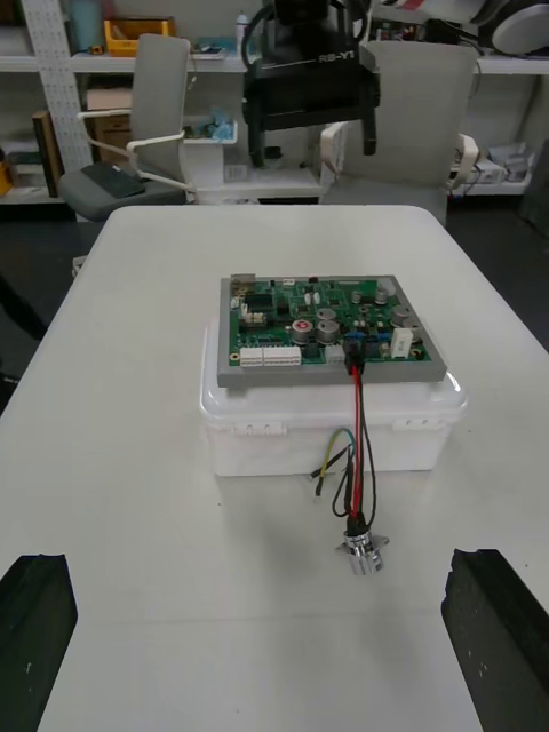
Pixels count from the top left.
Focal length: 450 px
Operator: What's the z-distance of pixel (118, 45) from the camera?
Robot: It's 212.4 cm away.
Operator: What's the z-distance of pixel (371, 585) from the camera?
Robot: It's 38.9 cm away.
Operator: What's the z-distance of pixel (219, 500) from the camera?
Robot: It's 45.2 cm away.
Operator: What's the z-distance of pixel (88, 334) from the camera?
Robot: It's 66.4 cm away.
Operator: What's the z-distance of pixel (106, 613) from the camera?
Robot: It's 36.7 cm away.
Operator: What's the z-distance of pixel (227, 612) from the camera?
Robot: It's 36.9 cm away.
